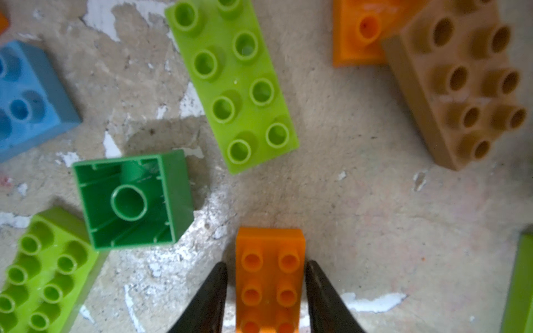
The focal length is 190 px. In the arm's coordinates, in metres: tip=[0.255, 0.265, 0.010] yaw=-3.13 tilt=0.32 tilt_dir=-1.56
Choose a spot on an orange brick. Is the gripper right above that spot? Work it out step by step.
Orange brick: at (269, 280)
Going straight down, the gripper lands at: (266, 272)
Offset right in the picture ≈ 0.001 m
Offset up in the picture ≈ 0.004 m
Picture right, in the arm's axes = (cos(yaw), sin(yaw)) = (cos(-3.13), sin(-3.13)) = (-1.000, -0.012)
Picture up, in the arm's axes = (-sin(yaw), cos(yaw)) = (0.012, -1.000)
Move = offset right × picture right + offset up × picture up = 0.001 × (-1.000, -0.012) + 0.004 × (0.012, -1.000) = (-0.001, -0.004) m
Target = tip + move = (0.255, 0.265) + (-0.001, -0.004) = (0.254, 0.261) m
Distance to move = √((-0.001)² + (-0.004)²) = 0.004 m
Lined up (within 0.02 m)? 0.004 < 0.02, so yes
